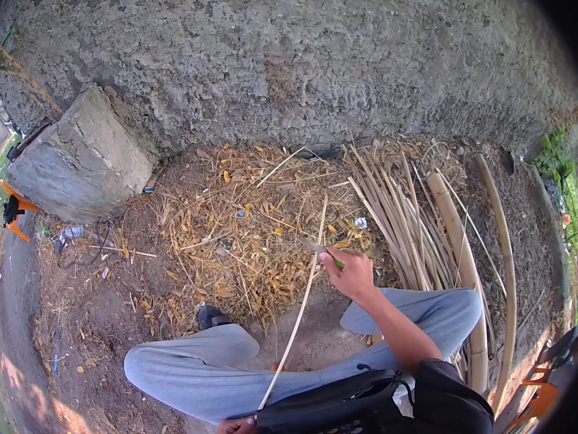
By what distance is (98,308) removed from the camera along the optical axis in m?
0.707

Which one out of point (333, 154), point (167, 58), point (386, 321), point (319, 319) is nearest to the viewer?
point (386, 321)

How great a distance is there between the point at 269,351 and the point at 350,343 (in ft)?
0.977

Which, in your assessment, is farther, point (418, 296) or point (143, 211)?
point (143, 211)

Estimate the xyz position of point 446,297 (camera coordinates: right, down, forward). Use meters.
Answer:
(0.408, 0.201, 0.437)

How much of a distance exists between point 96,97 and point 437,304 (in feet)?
4.074

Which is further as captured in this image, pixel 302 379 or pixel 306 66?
pixel 306 66

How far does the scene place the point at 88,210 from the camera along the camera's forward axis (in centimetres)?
75.0

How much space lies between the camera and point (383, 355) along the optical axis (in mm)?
390

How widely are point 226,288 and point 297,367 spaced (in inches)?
16.03

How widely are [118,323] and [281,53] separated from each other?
1.273 metres

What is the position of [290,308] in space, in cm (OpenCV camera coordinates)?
(1.0, 33.6, 77.9)

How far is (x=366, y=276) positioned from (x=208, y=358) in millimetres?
422

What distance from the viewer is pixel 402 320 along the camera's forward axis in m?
0.362

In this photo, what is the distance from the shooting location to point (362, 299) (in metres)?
0.400

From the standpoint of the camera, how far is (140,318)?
2.381 feet

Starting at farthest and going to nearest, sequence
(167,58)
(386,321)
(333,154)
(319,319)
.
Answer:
(333,154), (319,319), (167,58), (386,321)

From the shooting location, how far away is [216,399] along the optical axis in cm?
32.0

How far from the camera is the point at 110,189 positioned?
0.681 m

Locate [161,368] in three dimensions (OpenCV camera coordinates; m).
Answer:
(-0.243, 0.303, 0.311)

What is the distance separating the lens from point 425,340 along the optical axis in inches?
12.72

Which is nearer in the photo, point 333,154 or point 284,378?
point 284,378

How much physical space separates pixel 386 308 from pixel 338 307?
427 millimetres
